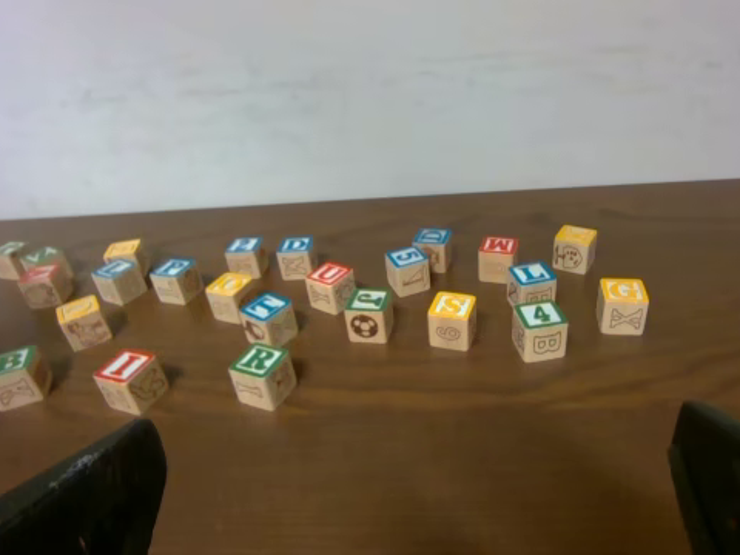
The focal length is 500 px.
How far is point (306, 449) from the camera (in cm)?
30.3
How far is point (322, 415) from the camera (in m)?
0.325
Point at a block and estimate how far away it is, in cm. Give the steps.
Position in the image: (131, 383)
Endpoints: (107, 403), (156, 361)
Size in pixels = √((156 − 107)² + (403 − 361)²) = 65 px
Real size ≈ 4.4 cm
Depth = focal length × real size / size in pixels = 500 × 4.4 / 65 = 33.8 cm
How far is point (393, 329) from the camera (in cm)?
39.5
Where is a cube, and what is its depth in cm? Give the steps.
Position in the image: (622, 298)
Endpoints: (621, 333), (624, 279)
Size in pixels = √((624 − 621)² + (333 − 279)²) = 54 px
Real size ≈ 4.0 cm
Depth = focal length × real size / size in pixels = 500 × 4.0 / 54 = 37.0 cm
